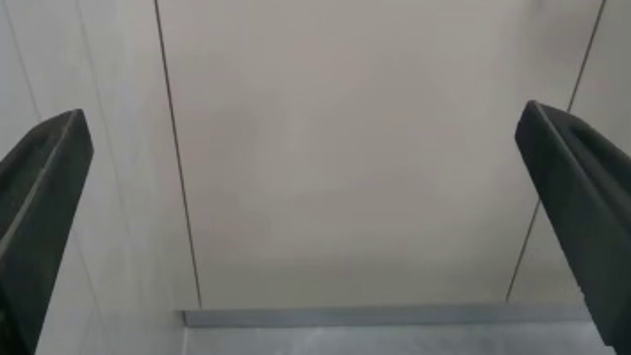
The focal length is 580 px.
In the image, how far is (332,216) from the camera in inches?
26.03

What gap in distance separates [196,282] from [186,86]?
28.9cm

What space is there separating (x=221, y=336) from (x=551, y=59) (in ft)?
1.85

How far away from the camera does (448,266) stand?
2.392 ft

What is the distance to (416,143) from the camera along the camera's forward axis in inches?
23.59

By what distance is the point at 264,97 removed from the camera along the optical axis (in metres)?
0.55

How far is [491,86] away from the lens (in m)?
0.56

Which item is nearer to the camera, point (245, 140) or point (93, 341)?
point (93, 341)

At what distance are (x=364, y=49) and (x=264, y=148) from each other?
145 millimetres

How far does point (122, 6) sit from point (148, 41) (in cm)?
4.0

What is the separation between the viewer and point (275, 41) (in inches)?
19.96

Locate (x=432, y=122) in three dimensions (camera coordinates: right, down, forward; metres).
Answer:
(0.114, -0.055, 0.584)

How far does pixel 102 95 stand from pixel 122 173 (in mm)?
85

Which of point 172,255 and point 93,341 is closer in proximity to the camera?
point 93,341

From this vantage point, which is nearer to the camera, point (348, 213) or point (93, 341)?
point (93, 341)

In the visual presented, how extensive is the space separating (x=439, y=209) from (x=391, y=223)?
5.6 cm

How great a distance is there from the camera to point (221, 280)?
72.2 centimetres

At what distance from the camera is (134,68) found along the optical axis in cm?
50.5

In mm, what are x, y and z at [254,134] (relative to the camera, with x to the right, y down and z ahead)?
(-62, -43, 574)

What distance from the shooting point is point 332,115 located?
22.36 inches

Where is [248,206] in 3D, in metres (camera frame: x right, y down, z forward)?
(-0.075, 0.031, 0.641)
